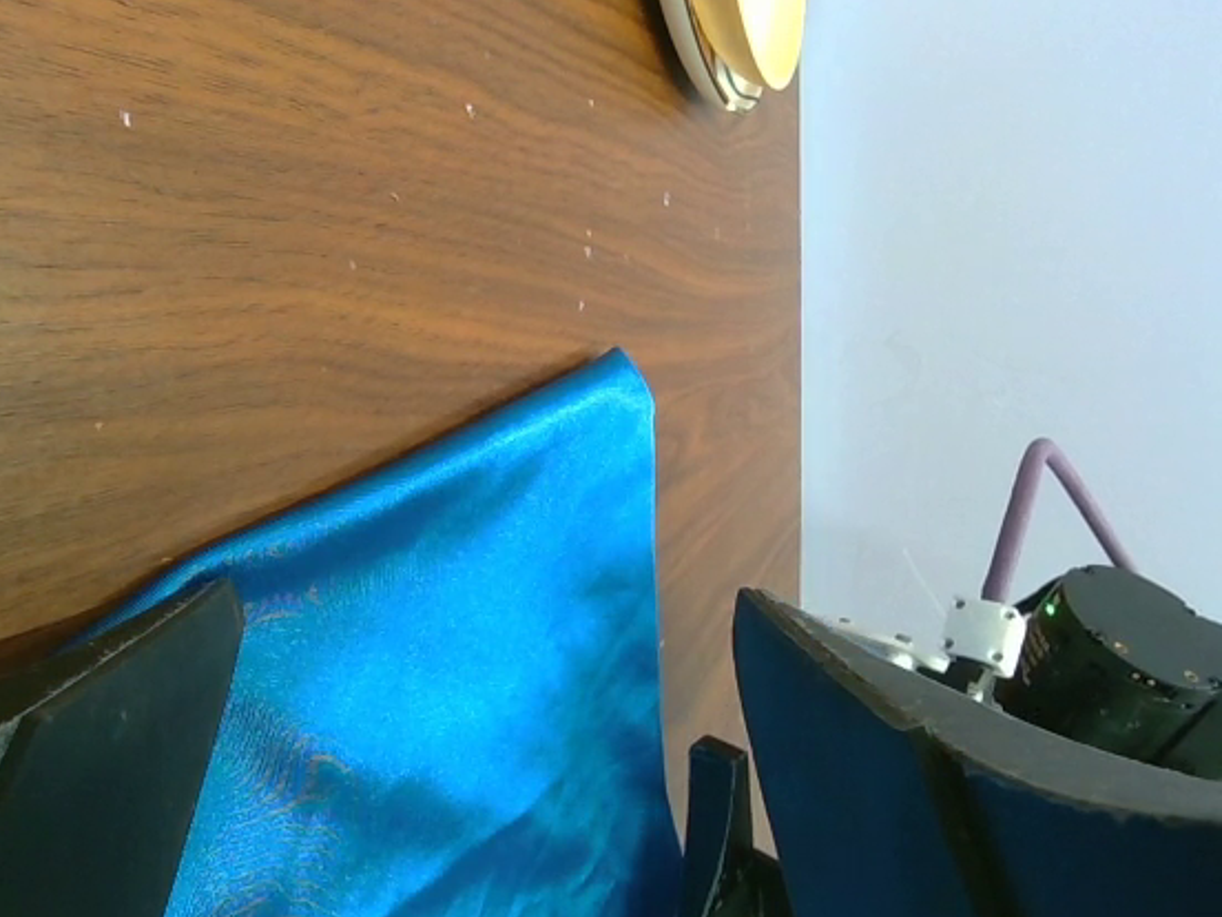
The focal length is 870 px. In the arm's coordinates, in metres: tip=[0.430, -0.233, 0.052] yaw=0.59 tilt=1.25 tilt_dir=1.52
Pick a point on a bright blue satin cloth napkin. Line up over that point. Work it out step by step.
Bright blue satin cloth napkin: pixel (432, 811)
Spot straight below the gripper: (290, 591)
Gap right in the image: about 0.052 m
Gap up in the image: about -0.060 m
Image right, in the arm's axes = (cos(yaw), sin(yaw)) = (cos(0.59), sin(0.59)) = (0.831, 0.556)
Image up, in the arm's axes = (-sin(yaw), cos(yaw)) = (-0.556, 0.831)
Move = gap right * image right + gap up * image up = 0.052 * (0.831, 0.556) + (-0.060) * (-0.556, 0.831) = (0.077, -0.021) m
Target = tip + move = (0.430, -0.233) + (0.077, -0.021) = (0.507, -0.254) m
Distance to move = sqrt(0.077^2 + (-0.021)^2) = 0.080 m
Already lined up (within 0.02 m)? 0.080 >= 0.02, so no
